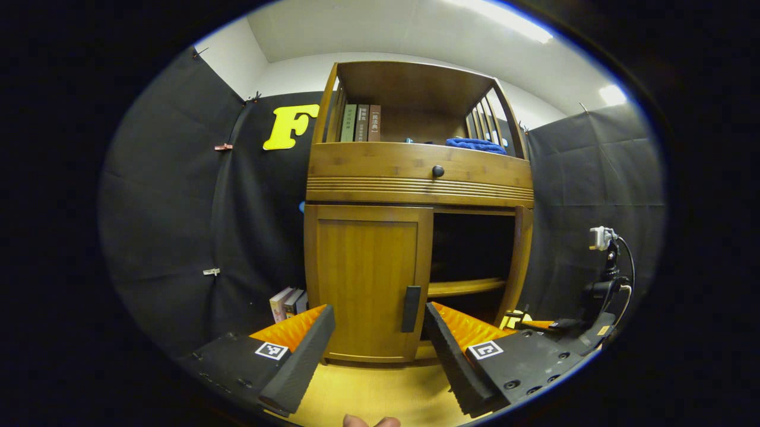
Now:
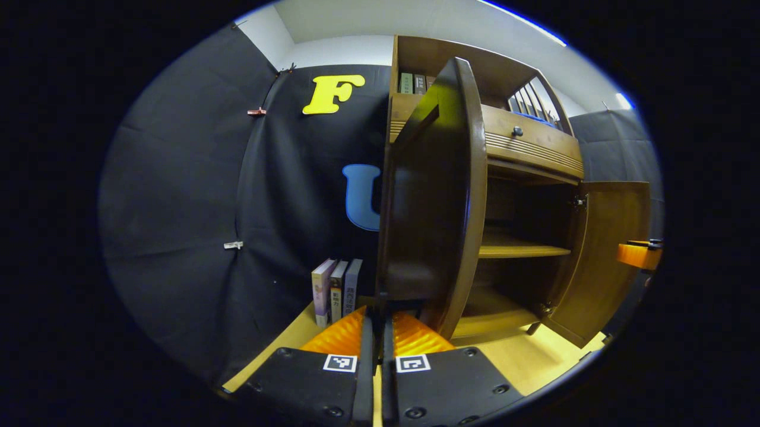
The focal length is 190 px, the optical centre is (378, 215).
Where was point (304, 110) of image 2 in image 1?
[264, 146]
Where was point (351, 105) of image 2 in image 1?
[306, 138]
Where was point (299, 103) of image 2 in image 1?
[261, 137]
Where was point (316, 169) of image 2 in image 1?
[276, 204]
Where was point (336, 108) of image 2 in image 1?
[292, 142]
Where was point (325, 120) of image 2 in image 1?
[283, 155]
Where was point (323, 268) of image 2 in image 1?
[280, 296]
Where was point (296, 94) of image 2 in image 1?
[258, 127]
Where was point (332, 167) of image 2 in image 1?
[290, 202]
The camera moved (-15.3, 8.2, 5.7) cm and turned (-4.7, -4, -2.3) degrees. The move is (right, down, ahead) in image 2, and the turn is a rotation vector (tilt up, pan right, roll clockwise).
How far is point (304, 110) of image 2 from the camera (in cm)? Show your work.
In image 1: (264, 146)
Lens distortion: too large to triangulate
Depth ≈ 74.4 cm
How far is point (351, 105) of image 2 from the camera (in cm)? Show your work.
In image 1: (306, 138)
Lens distortion: too large to triangulate
Depth ≈ 76.2 cm
